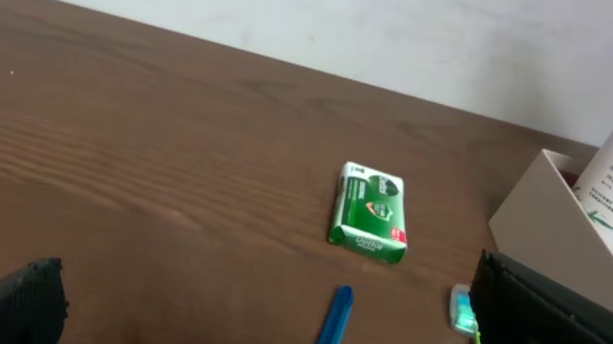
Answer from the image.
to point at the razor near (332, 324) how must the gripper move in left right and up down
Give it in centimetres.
right by 4.7 cm, then down by 16.4 cm
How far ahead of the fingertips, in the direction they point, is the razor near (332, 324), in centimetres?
12.0 cm
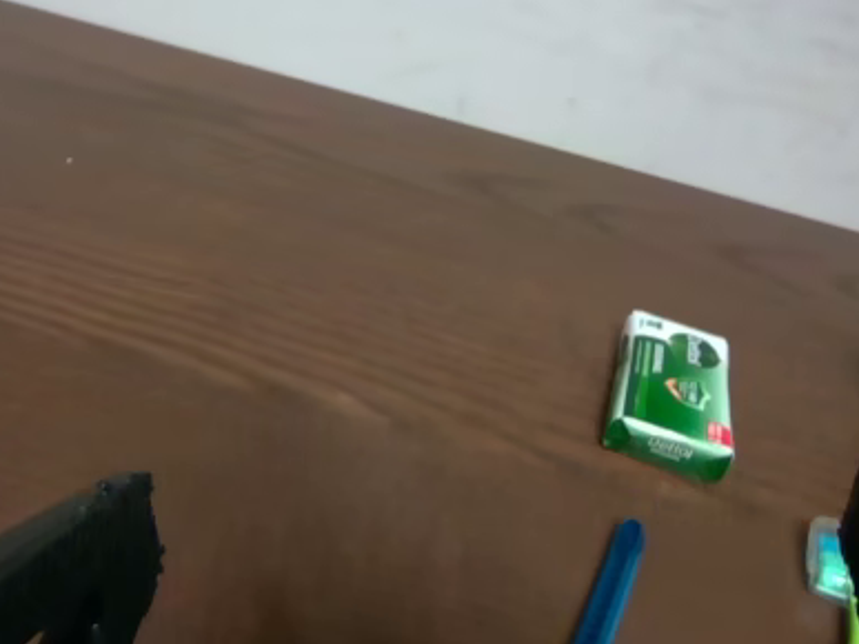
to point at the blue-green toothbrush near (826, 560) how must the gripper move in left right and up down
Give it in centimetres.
right by 4.2 cm, then down by 0.0 cm
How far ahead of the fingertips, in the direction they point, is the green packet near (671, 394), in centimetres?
20.8 cm
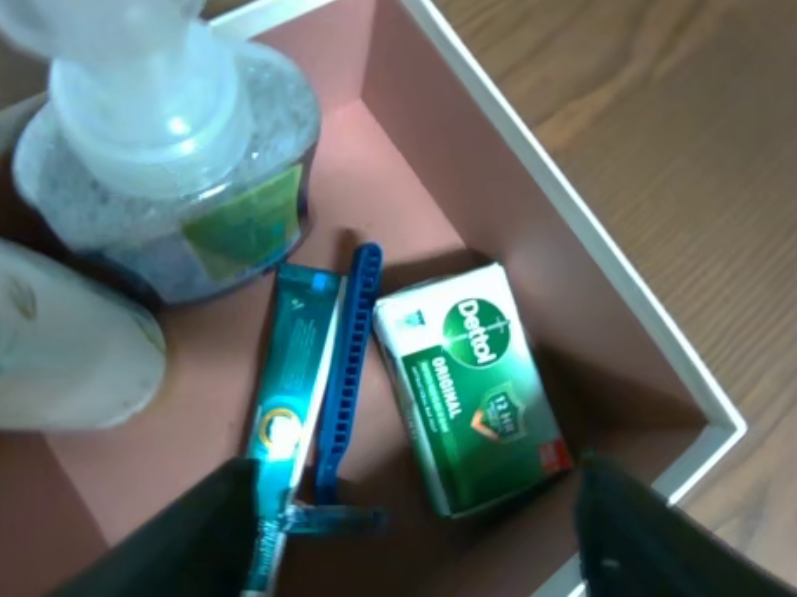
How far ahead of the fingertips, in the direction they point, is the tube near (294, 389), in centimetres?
10.6 cm
